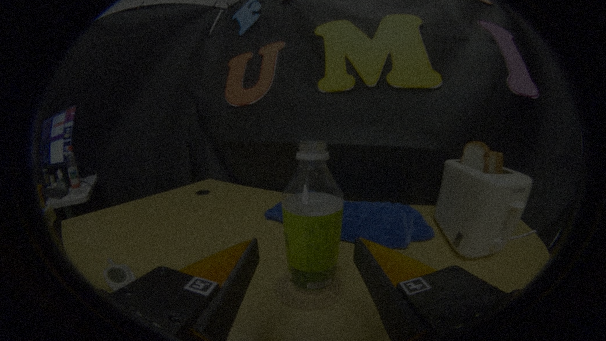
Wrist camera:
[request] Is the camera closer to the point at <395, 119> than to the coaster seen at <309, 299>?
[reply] no
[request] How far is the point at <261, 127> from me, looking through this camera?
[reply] 63.0 cm
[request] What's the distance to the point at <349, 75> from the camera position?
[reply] 44.8 cm
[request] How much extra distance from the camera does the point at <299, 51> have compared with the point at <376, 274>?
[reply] 43.1 cm
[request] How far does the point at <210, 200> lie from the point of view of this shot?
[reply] 55.2 cm
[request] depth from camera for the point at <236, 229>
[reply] 38.0 cm
